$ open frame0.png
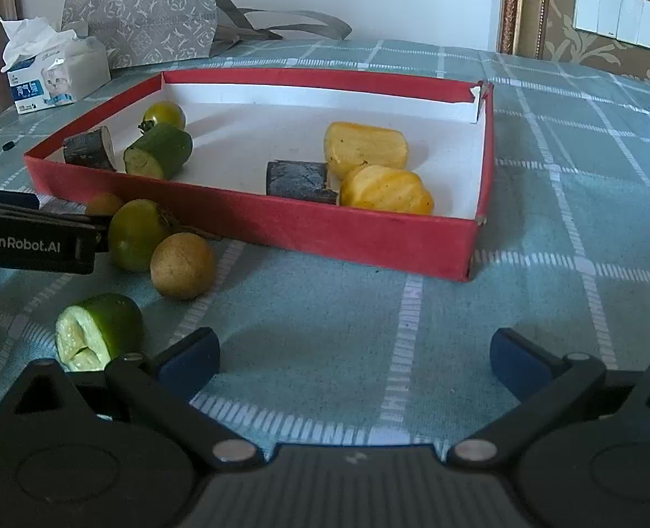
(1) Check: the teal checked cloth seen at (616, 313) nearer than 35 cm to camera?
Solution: Yes.
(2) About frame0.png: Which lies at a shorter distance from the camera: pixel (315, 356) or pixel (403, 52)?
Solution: Pixel (315, 356).
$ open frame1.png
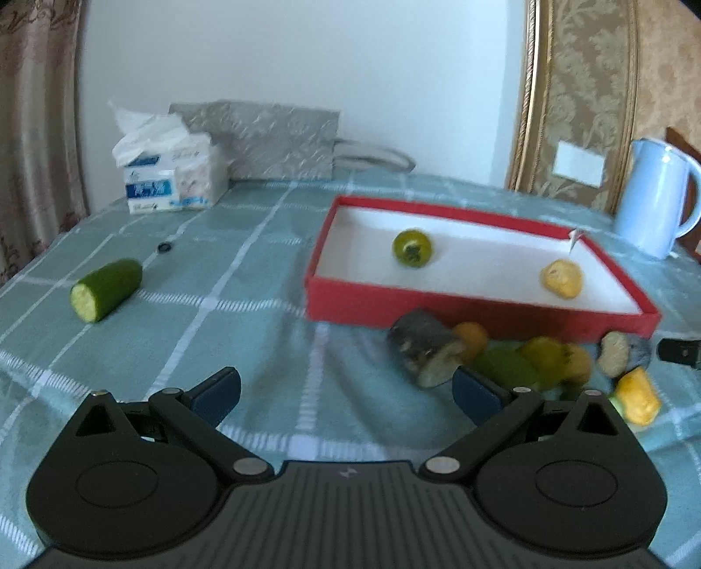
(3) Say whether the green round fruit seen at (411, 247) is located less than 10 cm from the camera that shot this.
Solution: No.
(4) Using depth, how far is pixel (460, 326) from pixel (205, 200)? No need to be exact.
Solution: 35 cm.
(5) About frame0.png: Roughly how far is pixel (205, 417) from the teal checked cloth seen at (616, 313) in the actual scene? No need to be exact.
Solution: 18 cm.
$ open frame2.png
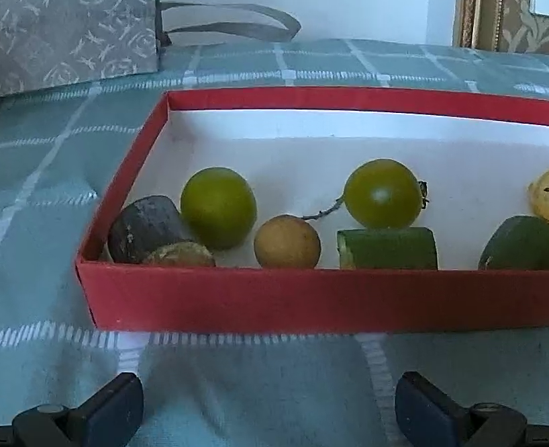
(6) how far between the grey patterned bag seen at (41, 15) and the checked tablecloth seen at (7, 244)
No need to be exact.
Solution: 29 cm.
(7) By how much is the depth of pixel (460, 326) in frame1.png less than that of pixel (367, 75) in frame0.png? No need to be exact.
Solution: 12 cm.
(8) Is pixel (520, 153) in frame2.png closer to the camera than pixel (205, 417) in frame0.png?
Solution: No.
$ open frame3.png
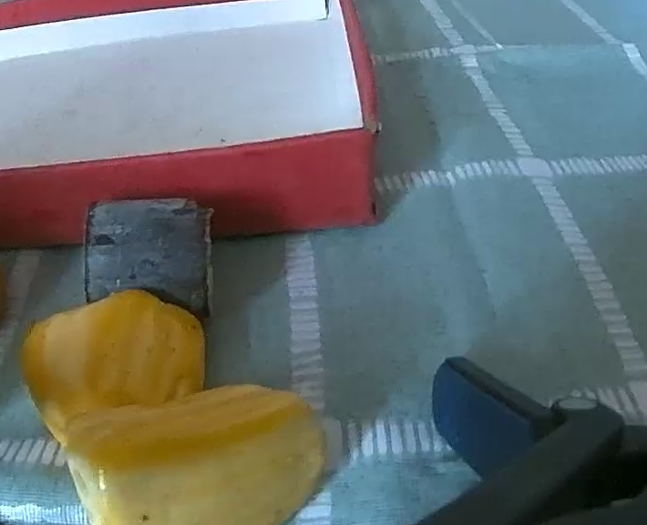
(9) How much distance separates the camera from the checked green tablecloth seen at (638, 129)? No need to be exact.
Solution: 26 cm.
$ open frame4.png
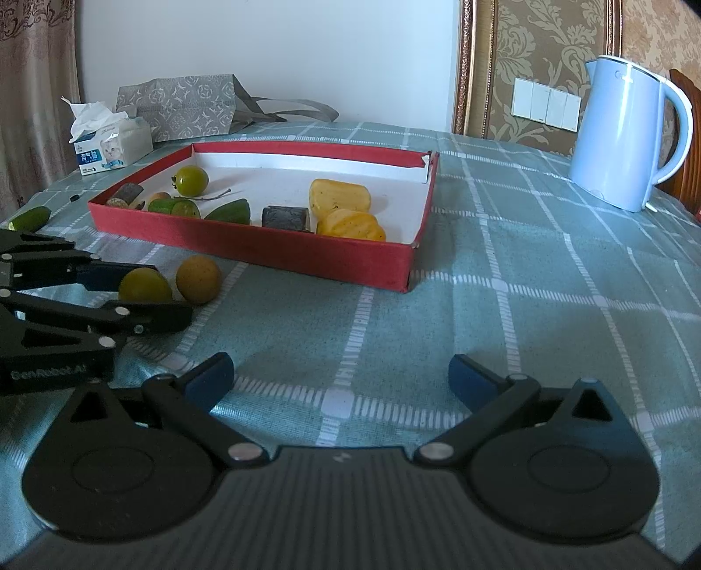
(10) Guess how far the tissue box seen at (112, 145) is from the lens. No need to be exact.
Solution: 42 cm.
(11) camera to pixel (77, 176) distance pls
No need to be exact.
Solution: 46 cm.
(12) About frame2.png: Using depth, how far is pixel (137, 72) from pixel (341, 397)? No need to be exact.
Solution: 38 cm.
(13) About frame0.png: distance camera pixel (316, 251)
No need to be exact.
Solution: 20 cm.
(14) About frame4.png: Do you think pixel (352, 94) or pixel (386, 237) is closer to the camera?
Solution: Pixel (386, 237).
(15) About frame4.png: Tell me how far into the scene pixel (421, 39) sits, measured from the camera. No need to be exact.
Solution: 61 cm.
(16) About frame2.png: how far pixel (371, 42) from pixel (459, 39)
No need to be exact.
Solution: 19 cm.
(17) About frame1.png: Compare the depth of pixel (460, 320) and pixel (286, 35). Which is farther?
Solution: Pixel (286, 35).
